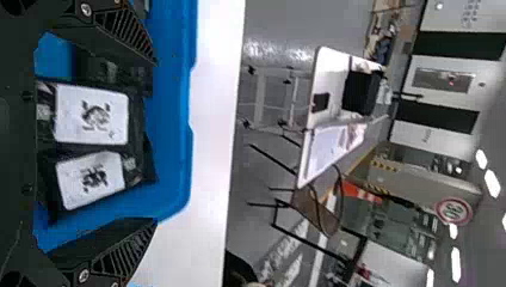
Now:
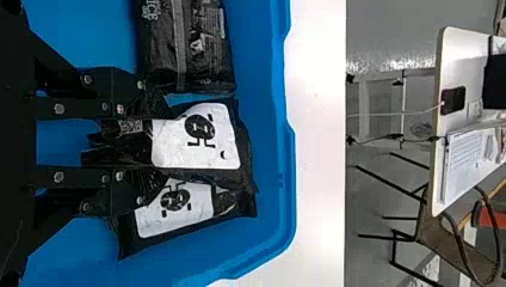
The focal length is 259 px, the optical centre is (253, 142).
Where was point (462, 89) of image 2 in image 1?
[327, 94]
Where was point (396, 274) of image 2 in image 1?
[275, 234]
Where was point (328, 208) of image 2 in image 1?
[217, 183]
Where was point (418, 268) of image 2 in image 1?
[291, 228]
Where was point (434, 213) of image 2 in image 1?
[299, 185]
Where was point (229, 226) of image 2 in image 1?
[140, 197]
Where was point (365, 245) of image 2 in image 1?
[254, 212]
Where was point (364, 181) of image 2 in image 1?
[256, 158]
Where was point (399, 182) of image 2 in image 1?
[283, 160]
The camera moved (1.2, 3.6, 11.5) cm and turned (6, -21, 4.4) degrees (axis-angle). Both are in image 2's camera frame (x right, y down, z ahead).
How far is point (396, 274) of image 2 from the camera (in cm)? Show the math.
In image 1: (275, 234)
Lens distortion: small
Corrected for the turn = (275, 234) rotated by (-6, 21, -4.4) degrees = (392, 273)
Disparity in x = 392 - 396 = -4 px, too small to triangulate
Depth by eye ≈ 243.6 cm
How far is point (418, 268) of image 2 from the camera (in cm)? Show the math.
In image 1: (291, 228)
Lens distortion: small
Corrected for the turn = (291, 228) rotated by (-6, 21, -4.4) degrees = (413, 267)
Disparity in x = 413 - 418 = -5 px, too small to triangulate
Depth by eye ≈ 271.2 cm
